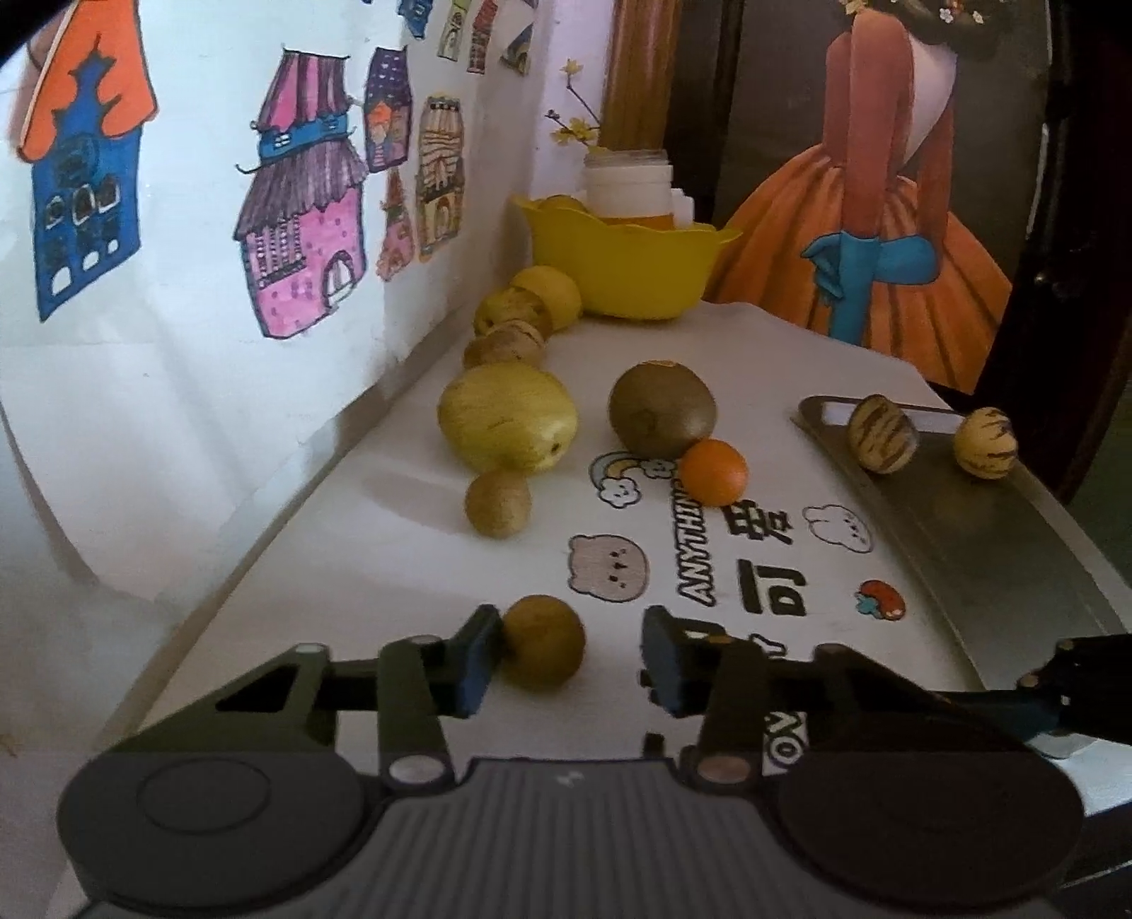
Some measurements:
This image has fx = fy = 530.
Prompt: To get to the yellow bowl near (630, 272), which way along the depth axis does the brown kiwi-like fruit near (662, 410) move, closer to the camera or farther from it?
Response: farther

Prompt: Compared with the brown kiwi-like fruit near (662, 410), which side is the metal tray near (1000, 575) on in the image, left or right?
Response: right

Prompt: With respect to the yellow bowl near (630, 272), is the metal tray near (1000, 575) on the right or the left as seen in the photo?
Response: right

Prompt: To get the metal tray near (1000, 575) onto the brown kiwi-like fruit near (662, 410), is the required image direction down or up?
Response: up

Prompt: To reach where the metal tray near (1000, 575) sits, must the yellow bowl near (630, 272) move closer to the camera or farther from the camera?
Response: closer

